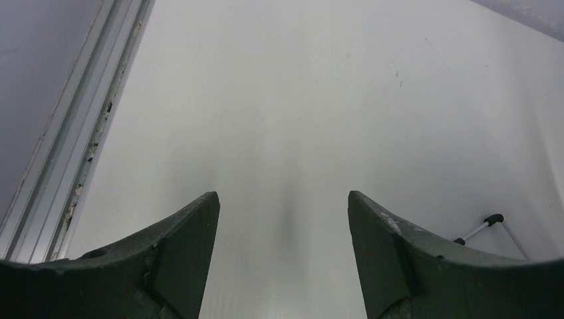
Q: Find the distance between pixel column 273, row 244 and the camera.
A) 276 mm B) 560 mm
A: A
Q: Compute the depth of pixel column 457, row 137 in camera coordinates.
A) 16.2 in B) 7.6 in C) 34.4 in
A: A
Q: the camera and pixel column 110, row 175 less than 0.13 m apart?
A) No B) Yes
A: A
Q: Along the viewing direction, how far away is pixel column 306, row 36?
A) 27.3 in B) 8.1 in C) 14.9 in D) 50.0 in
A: C
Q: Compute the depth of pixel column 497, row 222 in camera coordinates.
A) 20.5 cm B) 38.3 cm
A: B
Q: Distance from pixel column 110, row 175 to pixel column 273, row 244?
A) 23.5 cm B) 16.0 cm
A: B
